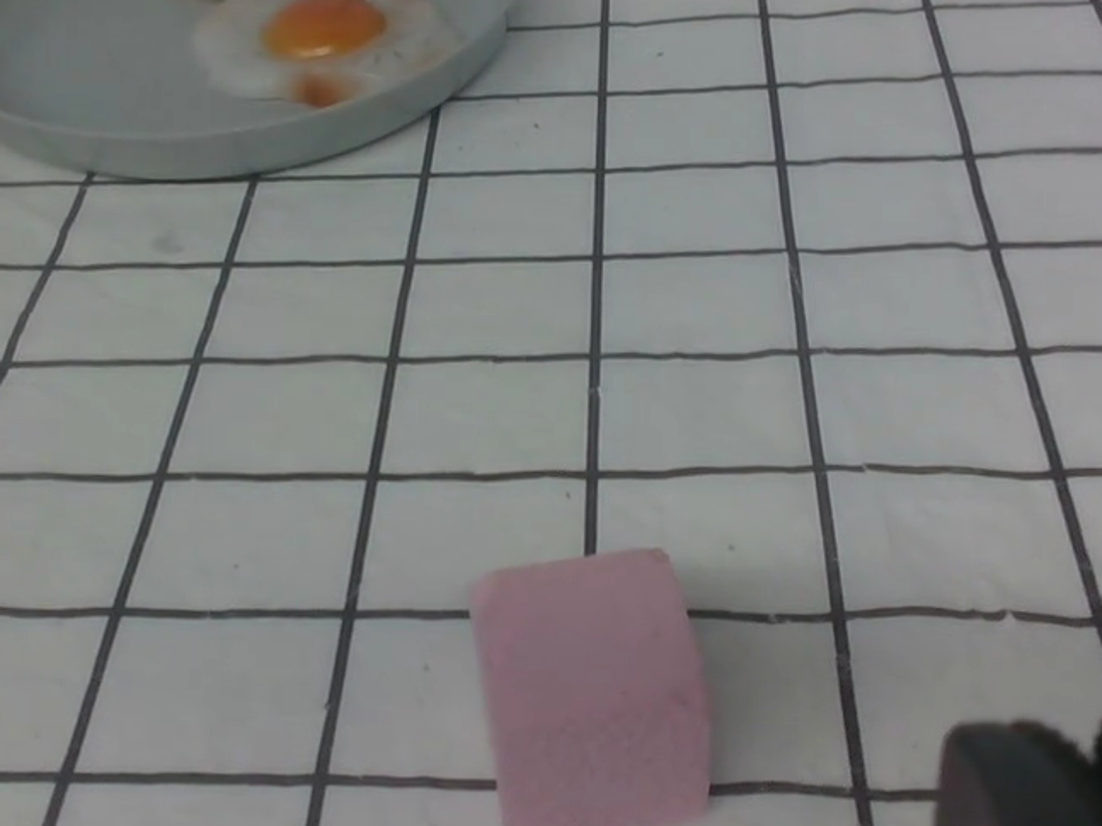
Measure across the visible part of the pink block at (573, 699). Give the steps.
Actual span: about 3.5 cm
Endpoints: (486, 713), (703, 679)
Apparent span = sqrt((703 - 486)^2 + (713 - 679)^2) = 220 px
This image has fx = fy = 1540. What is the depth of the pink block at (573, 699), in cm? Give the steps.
Depth = focal length * actual span / apparent span = 1540 * 3.5 / 220 = 24.5 cm
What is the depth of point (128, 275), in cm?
40.5
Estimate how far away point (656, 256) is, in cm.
39.0
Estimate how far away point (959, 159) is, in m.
0.41
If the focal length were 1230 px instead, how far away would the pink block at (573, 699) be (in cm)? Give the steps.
Depth = focal length * actual span / apparent span = 1230 * 3.5 / 220 = 19.6 cm
